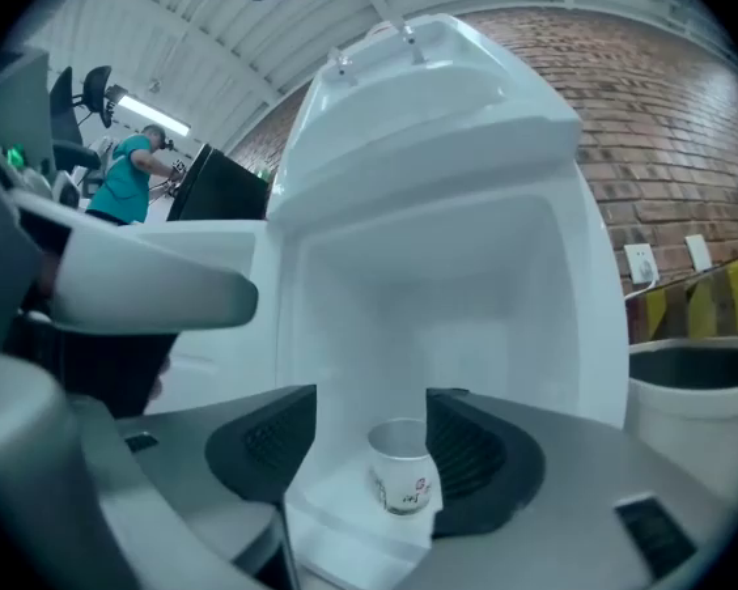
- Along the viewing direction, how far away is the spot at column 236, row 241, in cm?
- 20.6 cm
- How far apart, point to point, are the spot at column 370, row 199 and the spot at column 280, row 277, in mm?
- 127 mm
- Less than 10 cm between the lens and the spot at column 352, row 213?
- No
